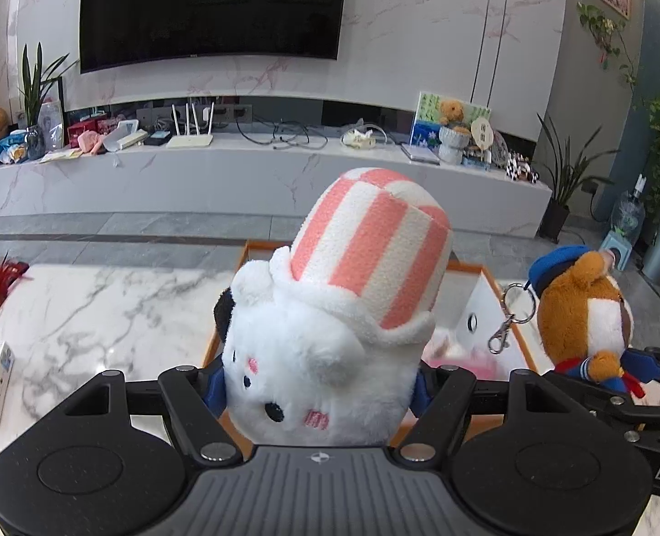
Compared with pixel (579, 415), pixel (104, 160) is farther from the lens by 115.6cm.
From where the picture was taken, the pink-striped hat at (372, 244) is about 9.4cm away.
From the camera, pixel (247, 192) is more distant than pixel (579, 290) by 127.0cm.
